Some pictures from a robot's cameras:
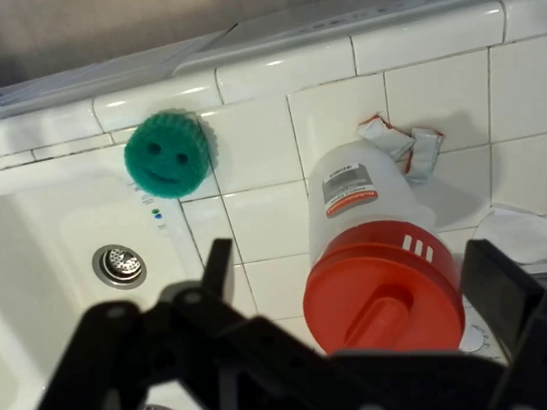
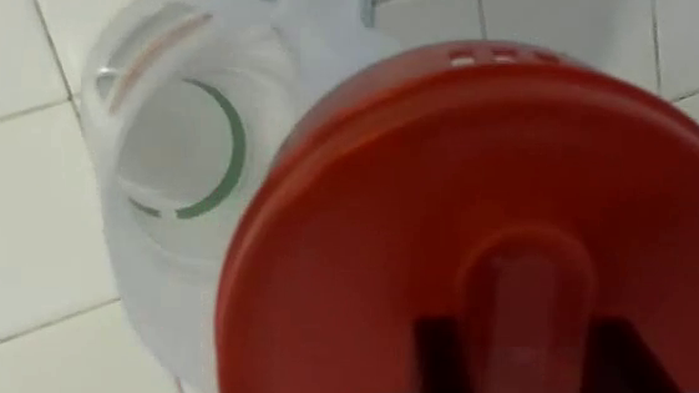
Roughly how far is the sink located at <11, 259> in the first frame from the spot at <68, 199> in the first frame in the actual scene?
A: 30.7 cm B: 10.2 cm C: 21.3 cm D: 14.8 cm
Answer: D: 14.8 cm
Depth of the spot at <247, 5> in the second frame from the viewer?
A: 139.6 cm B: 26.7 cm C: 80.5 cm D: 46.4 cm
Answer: D: 46.4 cm
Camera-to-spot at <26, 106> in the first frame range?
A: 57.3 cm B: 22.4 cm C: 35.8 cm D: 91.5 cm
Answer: A: 57.3 cm
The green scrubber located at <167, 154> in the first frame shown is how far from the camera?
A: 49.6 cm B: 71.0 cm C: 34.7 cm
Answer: A: 49.6 cm
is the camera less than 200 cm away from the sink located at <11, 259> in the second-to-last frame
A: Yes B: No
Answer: A: Yes
